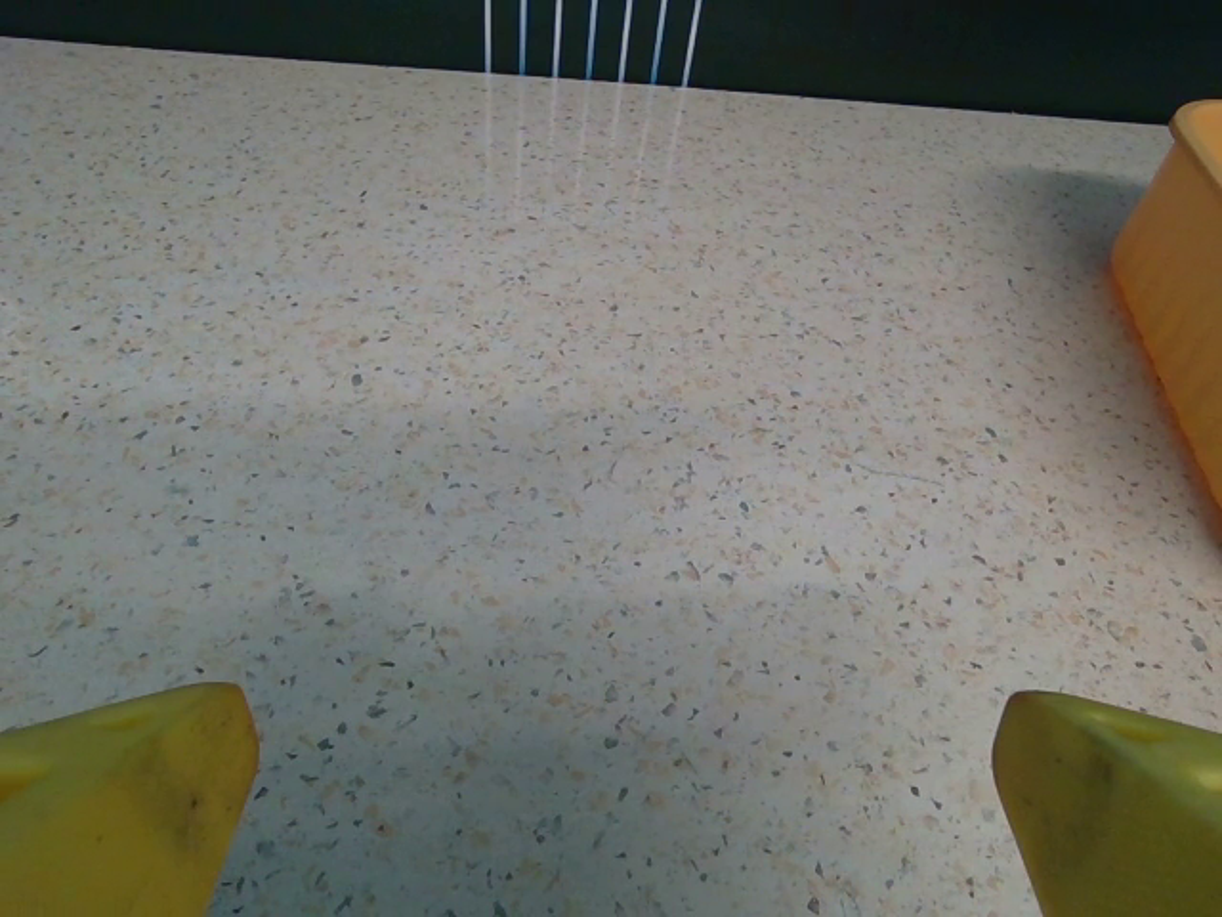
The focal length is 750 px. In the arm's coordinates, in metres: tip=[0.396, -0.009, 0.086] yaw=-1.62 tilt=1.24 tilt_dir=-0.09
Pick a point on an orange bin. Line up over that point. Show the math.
Orange bin: pixel (1169, 247)
Where the gripper would land: (574, 888)
Offset right in the image ≈ 0.213 m
Offset up in the image ≈ 0.215 m
Image right, in the arm's axes = (cos(yaw), sin(yaw)) = (cos(-1.62), sin(-1.62)) = (-0.049, -0.999)
Image up, in the arm's axes = (-sin(yaw), cos(yaw)) = (0.999, -0.049)
Move = offset right × image right + offset up × image up = 0.213 × (-0.049, -0.999) + 0.215 × (0.999, -0.049) = (0.204, -0.223) m
Target = tip + move = (0.396, -0.009) + (0.204, -0.223) = (0.600, -0.232) m
Distance to move = √(0.204² + (-0.223)²) = 0.302 m
Lined up before moving (within 0.02 m)? 0.302 ≥ 0.02, so no
